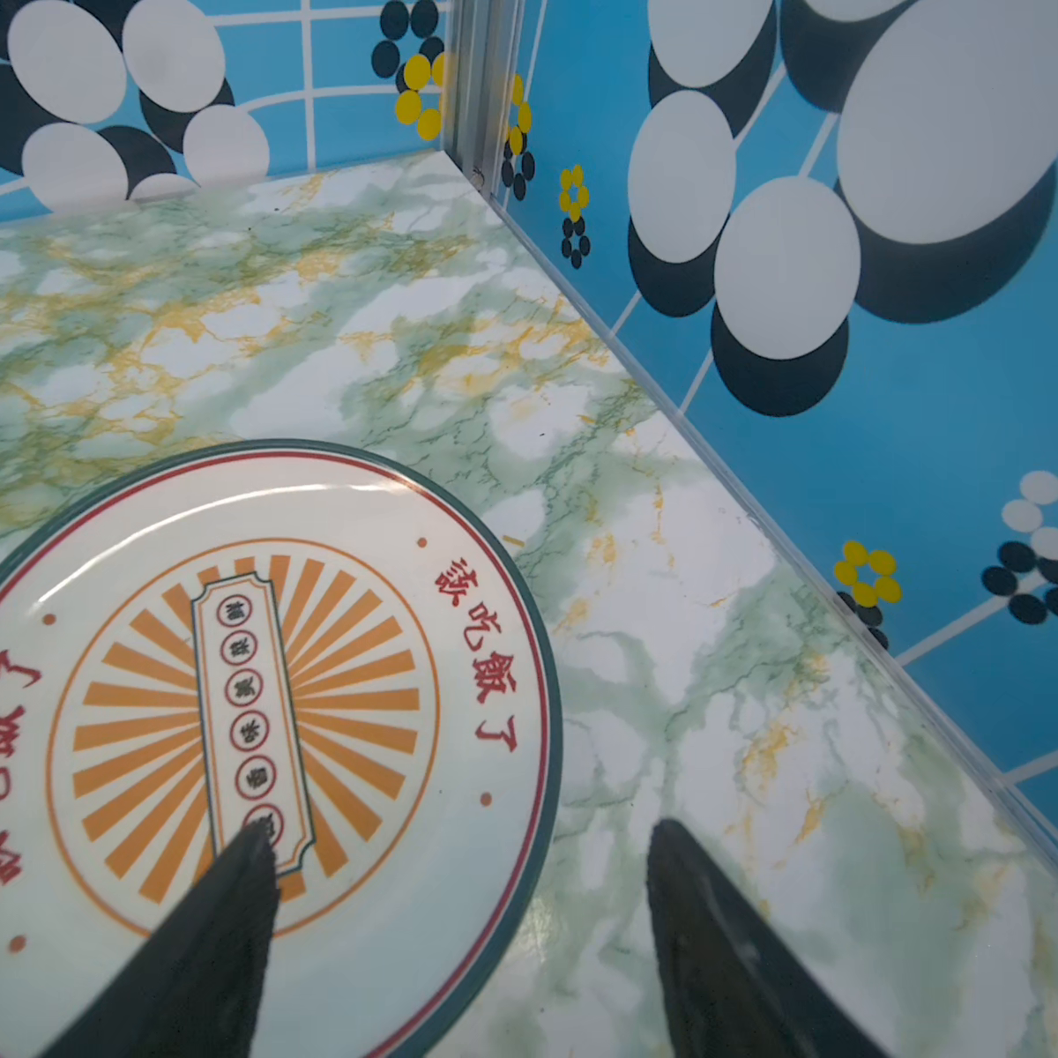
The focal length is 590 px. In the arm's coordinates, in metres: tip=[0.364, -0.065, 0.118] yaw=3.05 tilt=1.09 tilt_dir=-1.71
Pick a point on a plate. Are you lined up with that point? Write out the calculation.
Plate: at (263, 641)
Spot straight below the gripper: (428, 896)
Gap right in the image ≈ -0.054 m
Gap up in the image ≈ 0.066 m
Image right, in the arm's axes = (cos(yaw), sin(yaw)) = (cos(3.05), sin(3.05)) = (-0.996, 0.091)
Image up, in the arm's axes = (-sin(yaw), cos(yaw)) = (-0.091, -0.996)
Move = gap right × image right + gap up × image up = -0.054 × (-0.996, 0.091) + 0.066 × (-0.091, -0.996) = (0.048, -0.071) m
New position = tip + move = (0.364, -0.065) + (0.048, -0.071) = (0.412, -0.136) m
Distance to move = √(0.048² + (-0.071)²) = 0.086 m
Lined up (within 0.02 m)? 0.086 ≥ 0.02, so no
